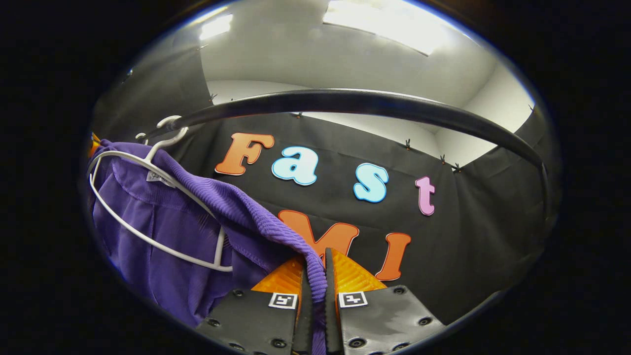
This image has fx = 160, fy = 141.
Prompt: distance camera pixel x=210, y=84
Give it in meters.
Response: 1.56 metres

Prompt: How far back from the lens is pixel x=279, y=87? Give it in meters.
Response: 1.73 metres

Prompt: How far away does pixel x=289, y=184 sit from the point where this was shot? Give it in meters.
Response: 0.73 metres

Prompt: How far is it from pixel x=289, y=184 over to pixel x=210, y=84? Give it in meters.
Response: 2.43 metres

